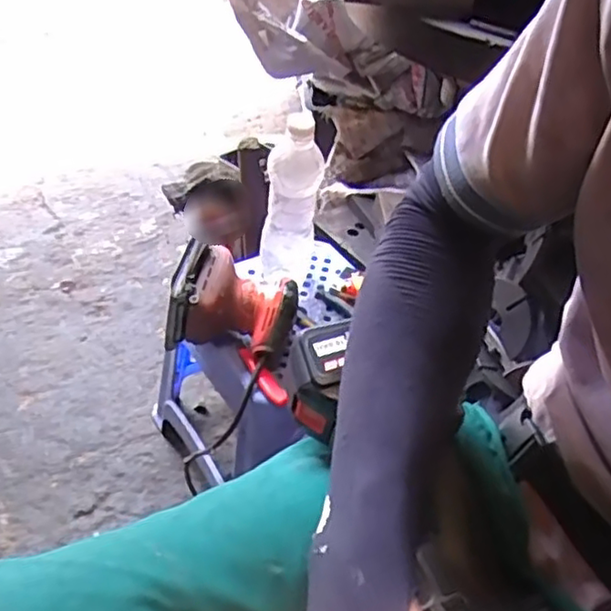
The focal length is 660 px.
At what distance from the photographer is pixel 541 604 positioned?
38.4cm

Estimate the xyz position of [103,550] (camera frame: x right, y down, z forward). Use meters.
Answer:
(-0.103, 0.125, 0.342)

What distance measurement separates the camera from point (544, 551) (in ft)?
1.337

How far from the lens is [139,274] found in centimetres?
116.6

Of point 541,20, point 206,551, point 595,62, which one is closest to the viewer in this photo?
point 595,62

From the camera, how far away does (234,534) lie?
1.200 feet

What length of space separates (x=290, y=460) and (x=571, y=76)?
277mm

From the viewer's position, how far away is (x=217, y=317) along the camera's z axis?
27.17 inches

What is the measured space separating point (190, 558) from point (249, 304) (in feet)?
1.245

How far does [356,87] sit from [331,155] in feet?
0.444

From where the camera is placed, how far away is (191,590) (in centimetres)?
33.5

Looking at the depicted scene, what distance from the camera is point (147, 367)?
101.2 centimetres

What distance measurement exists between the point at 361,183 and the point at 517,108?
2.799 feet

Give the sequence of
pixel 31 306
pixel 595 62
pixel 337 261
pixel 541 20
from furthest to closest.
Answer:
1. pixel 31 306
2. pixel 337 261
3. pixel 541 20
4. pixel 595 62

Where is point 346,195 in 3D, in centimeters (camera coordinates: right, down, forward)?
(7.2, -19.3, 116.2)

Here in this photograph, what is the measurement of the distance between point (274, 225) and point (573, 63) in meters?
0.503

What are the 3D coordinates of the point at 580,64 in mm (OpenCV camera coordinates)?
(120, -106, 289)

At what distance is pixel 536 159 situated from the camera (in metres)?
0.325

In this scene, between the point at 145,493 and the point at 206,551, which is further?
the point at 145,493

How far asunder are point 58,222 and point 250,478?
96.3 cm

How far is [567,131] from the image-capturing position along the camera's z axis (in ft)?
1.021

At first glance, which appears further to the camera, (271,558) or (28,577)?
(271,558)

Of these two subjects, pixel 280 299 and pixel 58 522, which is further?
pixel 58 522
